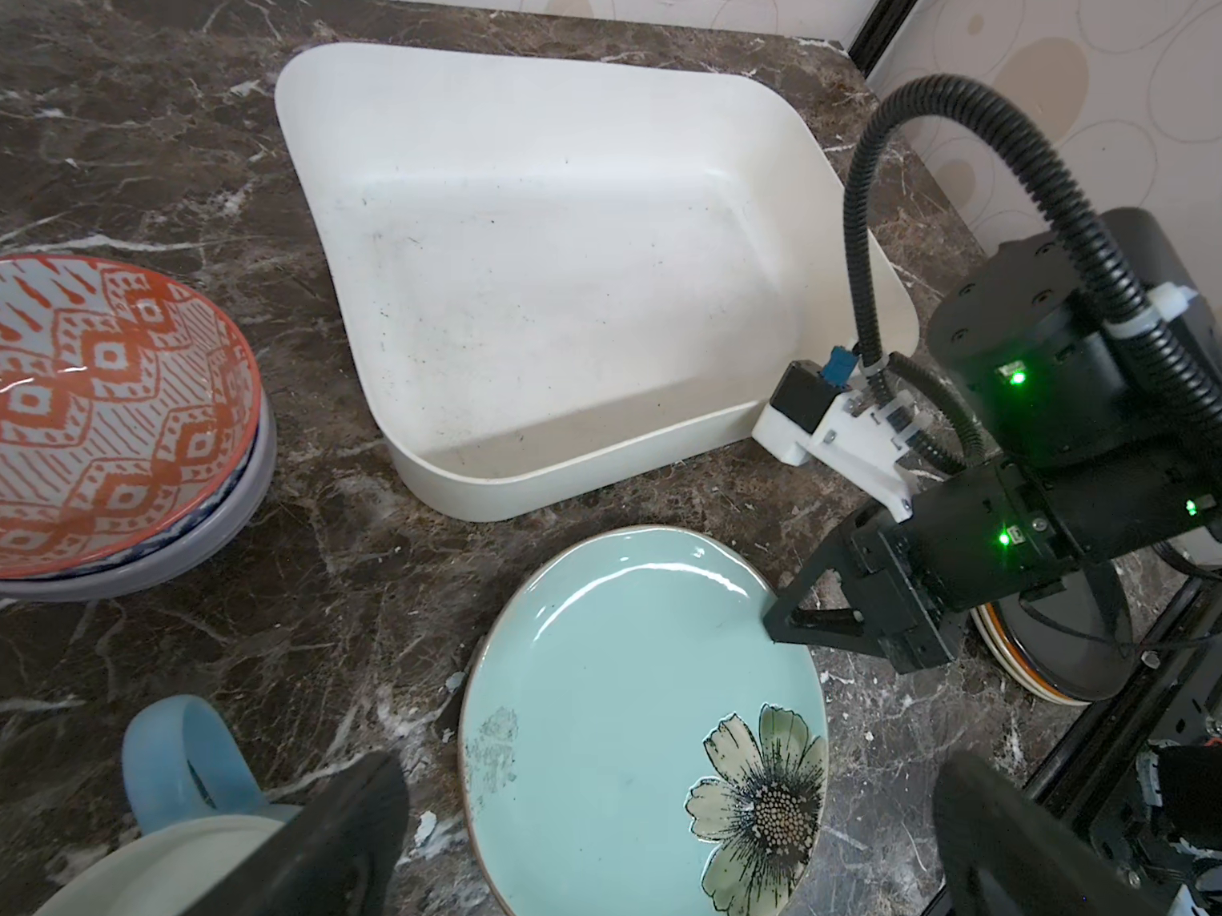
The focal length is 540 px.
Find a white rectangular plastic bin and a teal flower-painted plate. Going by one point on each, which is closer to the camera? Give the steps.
White rectangular plastic bin: pixel (580, 223), depth ≈ 40.6 cm
Teal flower-painted plate: pixel (645, 753), depth ≈ 28.5 cm
Comparison: 28.5 < 40.6
Closer: teal flower-painted plate
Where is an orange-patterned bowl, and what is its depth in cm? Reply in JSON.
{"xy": [84, 393], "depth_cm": 22.2}
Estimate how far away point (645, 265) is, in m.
0.414
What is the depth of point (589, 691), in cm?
28.3
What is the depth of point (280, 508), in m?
0.268
